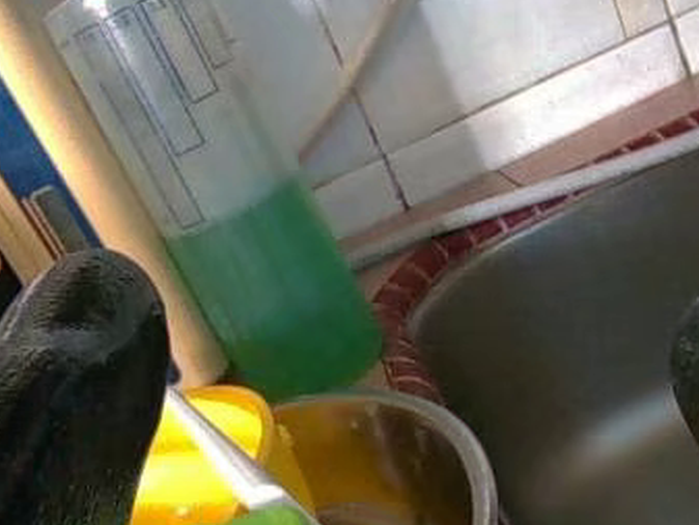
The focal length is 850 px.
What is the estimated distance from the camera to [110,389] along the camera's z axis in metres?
0.08

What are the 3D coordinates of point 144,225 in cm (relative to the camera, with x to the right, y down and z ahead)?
(-7.7, -1.4, 31.8)

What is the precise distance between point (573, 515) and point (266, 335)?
20.2cm

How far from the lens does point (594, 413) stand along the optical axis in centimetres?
45.7

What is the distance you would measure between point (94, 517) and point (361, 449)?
6.81 inches

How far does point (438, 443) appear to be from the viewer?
220 mm

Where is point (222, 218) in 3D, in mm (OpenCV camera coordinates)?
(-46, -16, 311)

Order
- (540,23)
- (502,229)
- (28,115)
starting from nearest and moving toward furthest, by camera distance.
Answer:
(28,115) < (502,229) < (540,23)

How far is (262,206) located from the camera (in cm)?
31.4

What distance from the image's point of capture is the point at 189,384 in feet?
1.11

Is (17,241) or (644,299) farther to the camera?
(644,299)

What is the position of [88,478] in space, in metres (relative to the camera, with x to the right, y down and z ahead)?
(-0.024, 0.020, 0.077)

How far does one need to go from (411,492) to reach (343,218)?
29.9 cm

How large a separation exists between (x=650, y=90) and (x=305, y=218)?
290 millimetres

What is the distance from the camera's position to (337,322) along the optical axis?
0.34 metres

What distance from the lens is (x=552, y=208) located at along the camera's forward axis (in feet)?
1.44

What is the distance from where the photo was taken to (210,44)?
301 mm

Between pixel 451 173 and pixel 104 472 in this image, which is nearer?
pixel 104 472

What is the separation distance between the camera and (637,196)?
0.44 m

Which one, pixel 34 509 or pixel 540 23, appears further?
pixel 540 23

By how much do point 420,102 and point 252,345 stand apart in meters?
0.23

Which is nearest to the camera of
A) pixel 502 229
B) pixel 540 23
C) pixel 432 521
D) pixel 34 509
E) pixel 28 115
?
pixel 34 509

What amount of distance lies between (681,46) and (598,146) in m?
0.10
